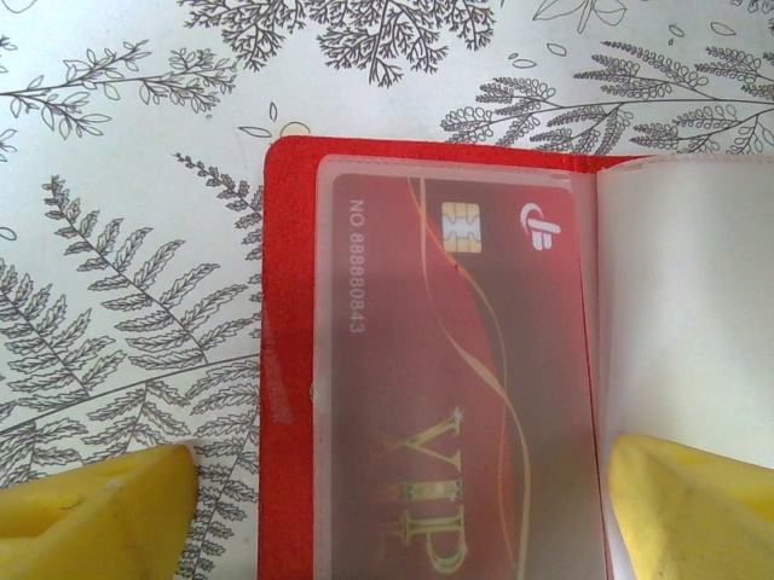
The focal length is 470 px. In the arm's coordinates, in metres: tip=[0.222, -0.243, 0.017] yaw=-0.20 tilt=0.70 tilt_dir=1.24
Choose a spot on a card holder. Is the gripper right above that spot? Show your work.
Card holder: pixel (292, 364)
Where the gripper would land: (397, 460)
Gap right in the picture ≈ -0.022 m
Gap up in the picture ≈ 0.020 m
Picture right, in the arm's axes = (cos(yaw), sin(yaw)) = (cos(-0.20), sin(-0.20)) = (0.980, -0.199)
Picture up, in the arm's axes = (-sin(yaw), cos(yaw)) = (0.199, 0.980)
Move = gap right * picture right + gap up * picture up = -0.022 * (0.980, -0.199) + 0.020 * (0.199, 0.980) = (-0.018, 0.024) m
Target = tip + move = (0.222, -0.243) + (-0.018, 0.024) = (0.204, -0.219) m
Distance to move = sqrt((-0.018)^2 + 0.024^2) = 0.030 m
Lined up (within 0.02 m)? 0.030 >= 0.02, so no
